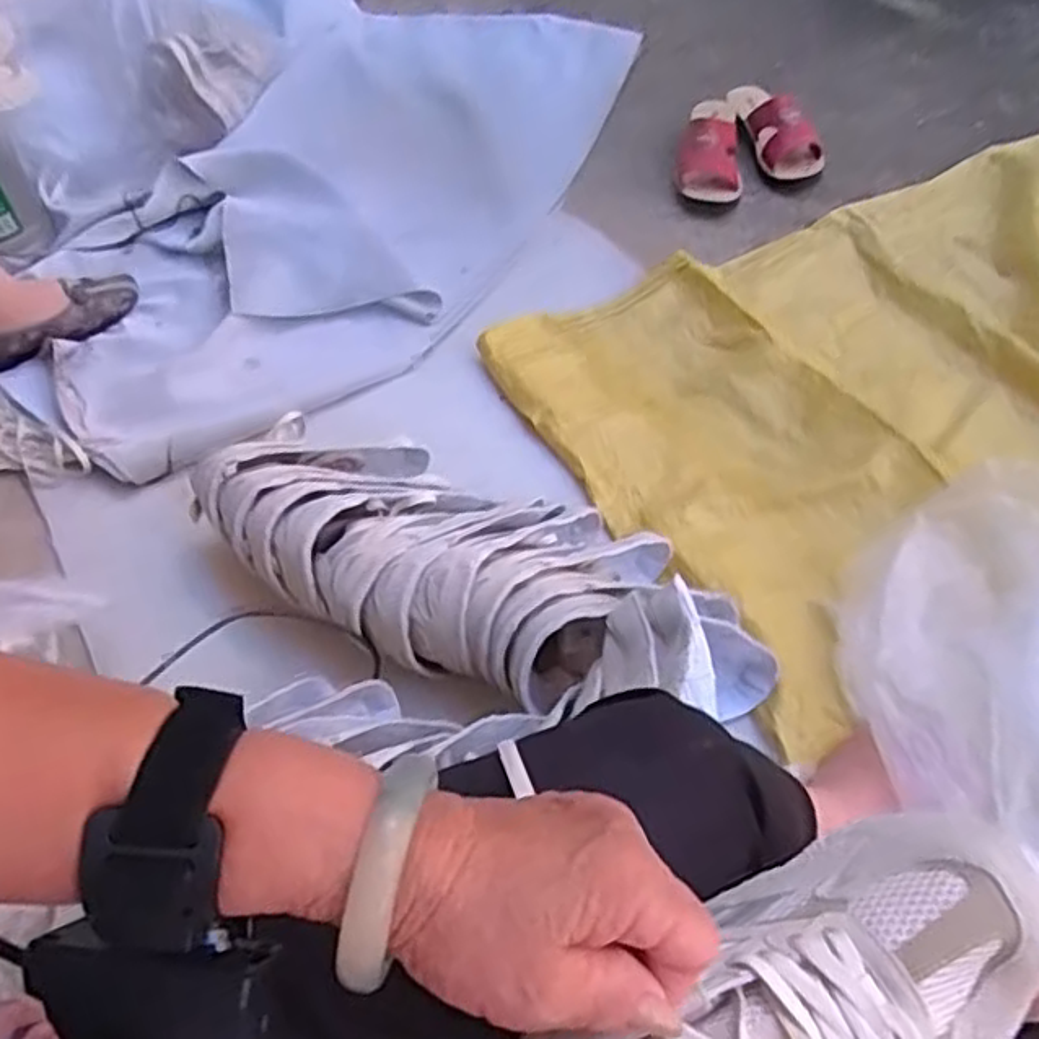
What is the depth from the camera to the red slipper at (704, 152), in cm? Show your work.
Edge pixels: (708, 99), (708, 204)
Actual size across the view ≈ 14.7 cm
Apparent size = 204 − 99 = 105 px
Focal length ≈ 930 px
Depth = focal length × actual size ÷ apparent size = 930 × 14.7 ÷ 105 = 130.2 cm
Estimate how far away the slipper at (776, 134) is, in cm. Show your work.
Edge pixels: (754, 85), (799, 181)
Actual size across the view ≈ 14.9 cm
Apparent size = √((799 − 754)² + (181 − 85)²) = 106 px
Depth = focal length × actual size ÷ apparent size = 930 × 14.9 ÷ 106 = 130.7 cm
